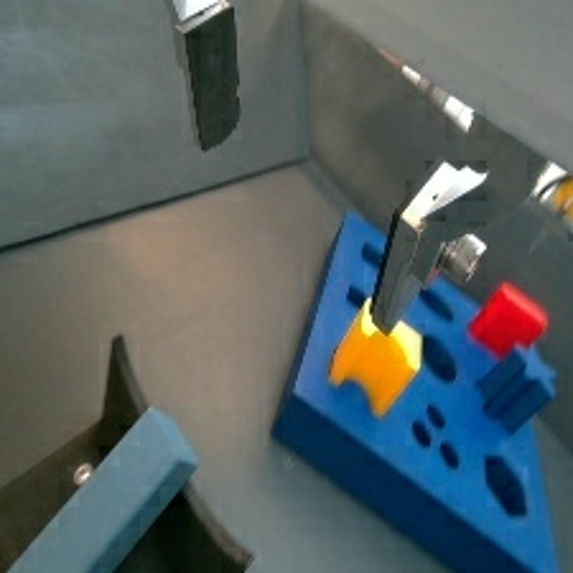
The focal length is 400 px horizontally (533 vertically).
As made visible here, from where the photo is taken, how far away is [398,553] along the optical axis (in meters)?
0.318

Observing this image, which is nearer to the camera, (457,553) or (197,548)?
(197,548)

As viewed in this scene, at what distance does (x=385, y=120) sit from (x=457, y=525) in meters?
0.396

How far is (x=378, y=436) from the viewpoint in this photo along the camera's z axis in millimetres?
306

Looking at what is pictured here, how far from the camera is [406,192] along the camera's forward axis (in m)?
0.546

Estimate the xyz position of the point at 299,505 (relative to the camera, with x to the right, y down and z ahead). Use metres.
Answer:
(0.010, 0.126, 0.304)

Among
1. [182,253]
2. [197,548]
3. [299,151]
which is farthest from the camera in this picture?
[299,151]

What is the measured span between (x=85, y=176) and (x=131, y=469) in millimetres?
251

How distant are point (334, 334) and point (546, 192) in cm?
34.3

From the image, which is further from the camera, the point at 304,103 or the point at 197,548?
the point at 304,103

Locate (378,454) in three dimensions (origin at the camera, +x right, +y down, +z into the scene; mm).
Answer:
(68, 94, 298)

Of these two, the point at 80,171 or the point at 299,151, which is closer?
the point at 80,171

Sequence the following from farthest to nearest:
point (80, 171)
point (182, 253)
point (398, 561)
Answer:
1. point (182, 253)
2. point (80, 171)
3. point (398, 561)

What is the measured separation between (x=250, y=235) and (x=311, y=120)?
22.5cm

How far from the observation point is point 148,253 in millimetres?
376

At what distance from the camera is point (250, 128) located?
0.516m

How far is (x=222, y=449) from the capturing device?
0.303 m

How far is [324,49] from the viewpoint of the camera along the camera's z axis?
23.05 inches

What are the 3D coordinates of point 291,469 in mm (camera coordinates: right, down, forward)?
(4, 110, 318)

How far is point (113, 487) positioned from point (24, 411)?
122mm

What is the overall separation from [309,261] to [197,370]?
0.193 meters

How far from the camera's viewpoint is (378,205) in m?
0.568

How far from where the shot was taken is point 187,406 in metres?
0.309
